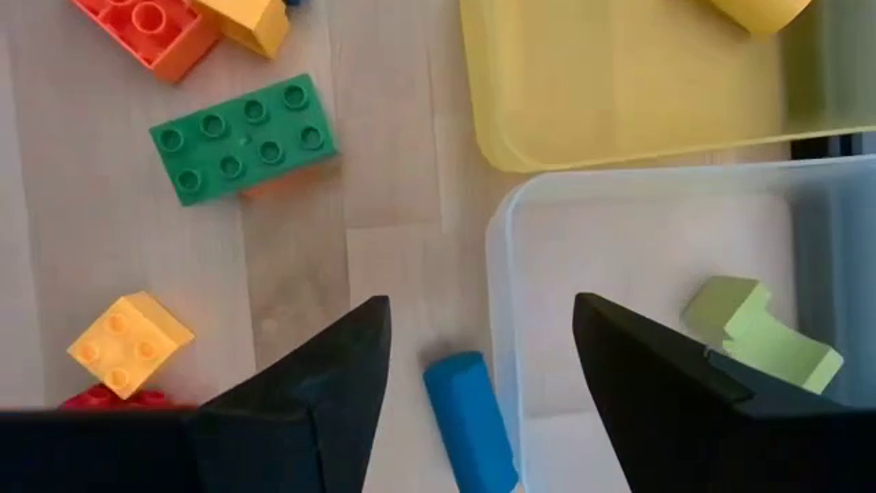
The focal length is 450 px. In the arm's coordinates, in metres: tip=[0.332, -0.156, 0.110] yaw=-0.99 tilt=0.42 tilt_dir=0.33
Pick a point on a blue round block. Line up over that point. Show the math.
Blue round block: pixel (466, 419)
Where the gripper would land: (434, 296)
Error right in the image ~ 0.013 m
Error up in the image ~ -0.054 m
Image right, in the arm's axes = (cos(yaw), sin(yaw)) = (cos(-0.99), sin(-0.99)) = (0.549, -0.836)
Image up, in the arm's axes = (-sin(yaw), cos(yaw)) = (0.836, 0.549)
Move = error right * image right + error up * image up = 0.013 * (0.549, -0.836) + (-0.054) * (0.836, 0.549) = (-0.038, -0.041) m
New position = tip + move = (0.332, -0.156) + (-0.038, -0.041) = (0.294, -0.197) m
Distance to move = sqrt((-0.038)**2 + (-0.041)**2) = 0.056 m
Lined up to begin with (within 0.02 m)? 0.056 >= 0.02, so no
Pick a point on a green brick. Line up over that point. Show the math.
Green brick: pixel (245, 137)
Where the gripper would land: (434, 296)
Error right in the image ~ -0.077 m
Error up in the image ~ 0.064 m
Image right, in the arm's axes = (cos(yaw), sin(yaw)) = (cos(-0.99), sin(-0.99)) = (0.549, -0.836)
Image up, in the arm's axes = (-sin(yaw), cos(yaw)) = (0.836, 0.549)
Move = error right * image right + error up * image up = -0.077 * (0.549, -0.836) + 0.064 * (0.836, 0.549) = (0.011, 0.100) m
New position = tip + move = (0.332, -0.156) + (0.011, 0.100) = (0.343, -0.056) m
Distance to move = sqrt(0.011**2 + 0.100**2) = 0.101 m
Lined up to begin with (within 0.02 m)? 0.101 >= 0.02, so no
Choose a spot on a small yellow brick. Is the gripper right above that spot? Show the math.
Small yellow brick: pixel (130, 340)
Where the gripper would land: (434, 296)
Error right in the image ~ -0.132 m
Error up in the image ~ -0.017 m
Image right, in the arm's axes = (cos(yaw), sin(yaw)) = (cos(-0.99), sin(-0.99)) = (0.549, -0.836)
Image up, in the arm's axes = (-sin(yaw), cos(yaw)) = (0.836, 0.549)
Move = error right * image right + error up * image up = -0.132 * (0.549, -0.836) + (-0.017) * (0.836, 0.549) = (-0.087, 0.101) m
New position = tip + move = (0.332, -0.156) + (-0.087, 0.101) = (0.245, -0.055) m
Distance to move = sqrt((-0.087)**2 + 0.101**2) = 0.133 m
Lined up (within 0.02 m)? 0.133 >= 0.02, so no
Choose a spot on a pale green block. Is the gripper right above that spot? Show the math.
Pale green block: pixel (760, 329)
Where the gripper would land: (434, 296)
Error right in the image ~ 0.161 m
Error up in the image ~ -0.016 m
Image right, in the arm's axes = (cos(yaw), sin(yaw)) = (cos(-0.99), sin(-0.99)) = (0.549, -0.836)
Image up, in the arm's axes = (-sin(yaw), cos(yaw)) = (0.836, 0.549)
Move = error right * image right + error up * image up = 0.161 * (0.549, -0.836) + (-0.016) * (0.836, 0.549) = (0.075, -0.143) m
New position = tip + move = (0.332, -0.156) + (0.075, -0.143) = (0.407, -0.299) m
Distance to move = sqrt(0.075**2 + (-0.143)**2) = 0.161 m
Lined up (within 0.02 m)? 0.161 >= 0.02, so no
